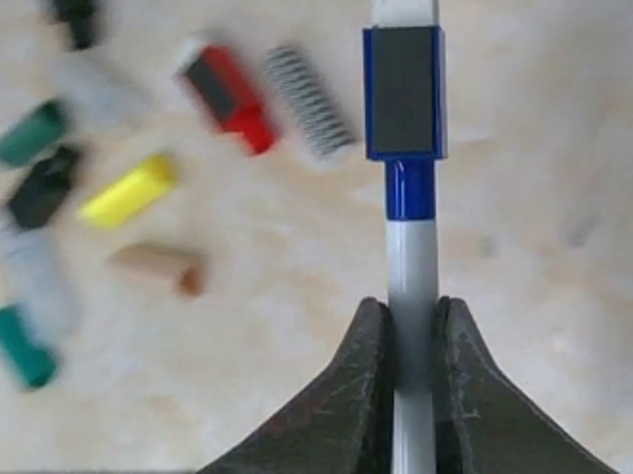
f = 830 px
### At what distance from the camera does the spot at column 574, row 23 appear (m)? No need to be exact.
0.19

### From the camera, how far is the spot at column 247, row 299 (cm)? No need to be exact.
26

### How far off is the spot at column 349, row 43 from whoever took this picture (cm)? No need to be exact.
23

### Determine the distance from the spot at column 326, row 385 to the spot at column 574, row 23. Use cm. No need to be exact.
13

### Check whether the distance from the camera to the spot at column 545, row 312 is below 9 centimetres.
nope

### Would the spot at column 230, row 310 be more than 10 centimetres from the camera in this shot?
yep

